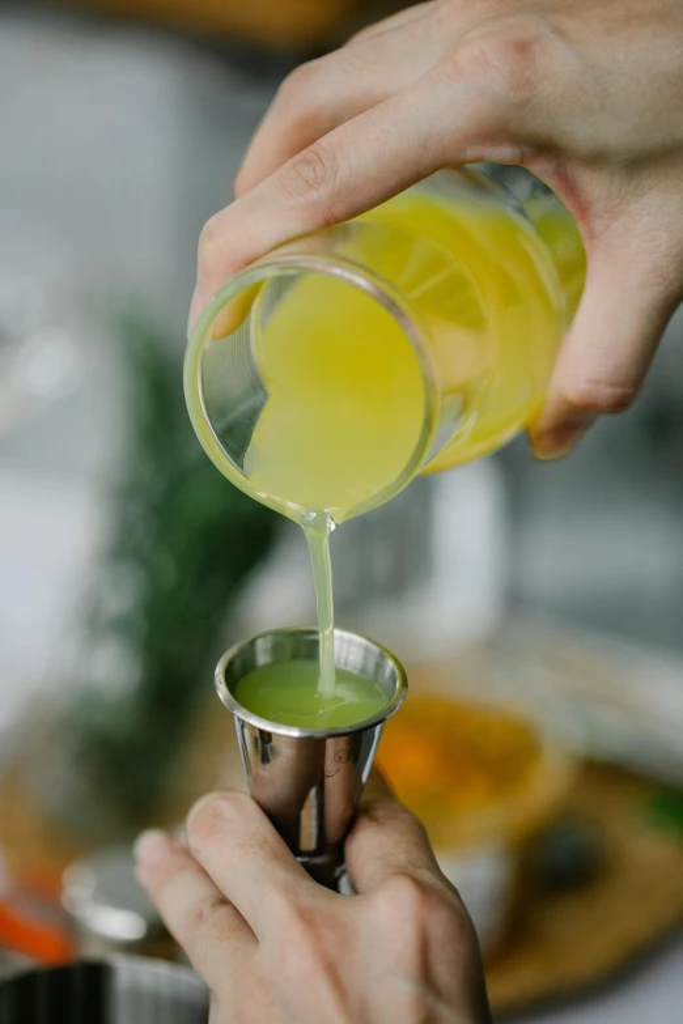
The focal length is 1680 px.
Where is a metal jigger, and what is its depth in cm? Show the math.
Location: (310, 755)
Edges: (305, 629), (321, 883)
Size in pixels = √((321 − 305)² + (883 − 629)²) = 255 px
Physical size ≈ 5.6 cm
Distance from the camera = focal length × physical size ÷ size in pixels = 1680 × 5.6 ÷ 255 = 36.9 cm
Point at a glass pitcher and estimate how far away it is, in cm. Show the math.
Location: (385, 345)
Edges: (208, 451), (577, 232)
Size in pixels = √((577 − 208)² + (451 − 232)²) = 429 px
Physical size ≈ 9.8 cm
Distance from the camera = focal length × physical size ÷ size in pixels = 1680 × 9.8 ÷ 429 = 38.4 cm
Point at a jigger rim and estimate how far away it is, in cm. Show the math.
Location: (298, 729)
Edges: (215, 683), (407, 688)
Size in pixels = √((407 − 215)² + (688 − 683)²) = 192 px
Physical size ≈ 4.1 cm
Distance from the camera = focal length × physical size ÷ size in pixels = 1680 × 4.1 ÷ 192 = 35.9 cm
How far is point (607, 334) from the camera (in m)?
0.402
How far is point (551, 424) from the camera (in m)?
0.436
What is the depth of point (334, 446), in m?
0.386
